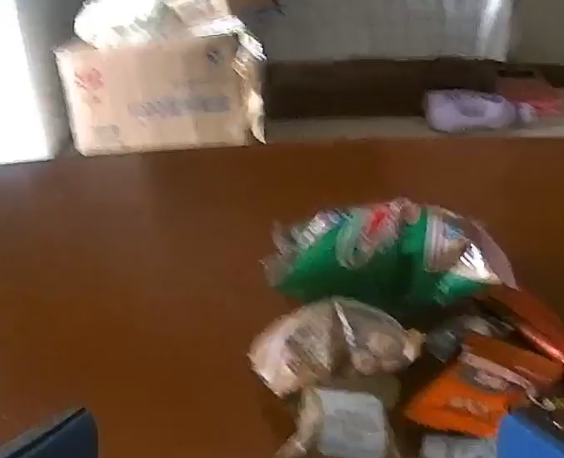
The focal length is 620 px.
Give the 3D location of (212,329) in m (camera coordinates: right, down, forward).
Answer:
(-0.043, 0.061, 0.373)

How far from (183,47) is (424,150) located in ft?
3.382

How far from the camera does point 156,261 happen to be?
17.40 inches

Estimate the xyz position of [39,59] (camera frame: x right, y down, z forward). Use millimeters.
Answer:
(-732, -519, 1732)

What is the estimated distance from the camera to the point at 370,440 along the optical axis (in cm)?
25.7

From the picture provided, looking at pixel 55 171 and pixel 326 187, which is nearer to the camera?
pixel 326 187

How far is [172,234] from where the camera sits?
0.475 m

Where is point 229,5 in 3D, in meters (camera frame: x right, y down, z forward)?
(-0.126, -0.535, 1.415)

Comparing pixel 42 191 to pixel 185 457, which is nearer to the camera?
pixel 185 457

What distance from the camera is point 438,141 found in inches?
23.07

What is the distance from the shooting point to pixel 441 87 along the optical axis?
1.853 metres

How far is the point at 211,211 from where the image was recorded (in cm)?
50.3

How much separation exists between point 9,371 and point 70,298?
3.03 inches

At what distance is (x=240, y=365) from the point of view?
34.3 cm

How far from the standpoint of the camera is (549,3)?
6.712ft

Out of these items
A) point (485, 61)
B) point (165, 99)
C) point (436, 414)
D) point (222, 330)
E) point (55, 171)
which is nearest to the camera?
point (436, 414)

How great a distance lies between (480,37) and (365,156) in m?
1.390

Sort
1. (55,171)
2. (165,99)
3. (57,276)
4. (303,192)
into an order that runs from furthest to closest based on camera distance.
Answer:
(165,99), (55,171), (303,192), (57,276)

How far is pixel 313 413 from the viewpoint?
26.4 cm

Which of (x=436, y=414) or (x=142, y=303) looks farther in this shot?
(x=142, y=303)

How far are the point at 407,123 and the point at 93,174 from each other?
4.628 ft

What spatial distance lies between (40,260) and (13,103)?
1455mm

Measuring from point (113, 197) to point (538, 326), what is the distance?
37.1 cm
